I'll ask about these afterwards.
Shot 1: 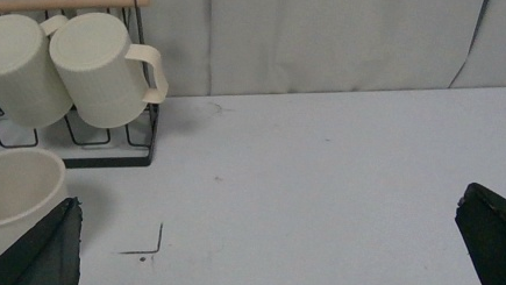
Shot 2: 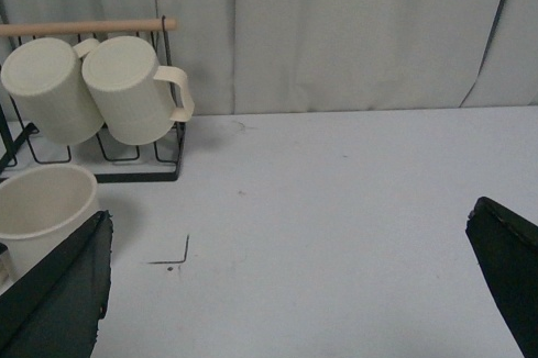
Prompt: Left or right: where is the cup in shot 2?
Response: left

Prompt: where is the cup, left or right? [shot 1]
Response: left

